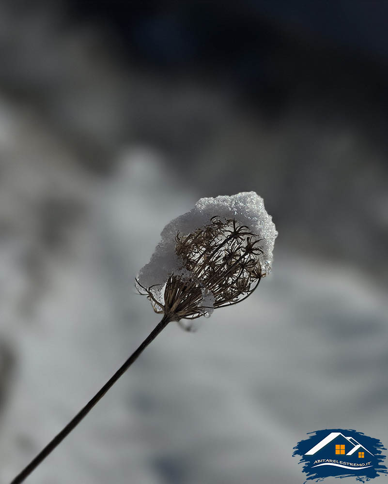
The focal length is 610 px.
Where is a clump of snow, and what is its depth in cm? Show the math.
Location: (202, 218)
Edge pixels: (137, 278), (264, 207)
Size in pixels = sqrt((264 - 137)^2 + (278 - 207)^2) = 145 px
Physical size ≈ 5.0 cm
Depth = focal length * physical size / size in pixels = 610 * 5.0 / 145 = 21.0 cm
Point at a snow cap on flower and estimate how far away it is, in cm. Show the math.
Location: (210, 255)
Edge pixels: (152, 302), (265, 211)
Size in pixels = sqrt((265 - 152)^2 + (302 - 211)^2) = 145 px
Physical size ≈ 5.0 cm
Depth = focal length * physical size / size in pixels = 610 * 5.0 / 145 = 21.0 cm
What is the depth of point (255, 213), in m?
0.213
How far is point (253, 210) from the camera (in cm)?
21.4
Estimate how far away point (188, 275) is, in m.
0.204
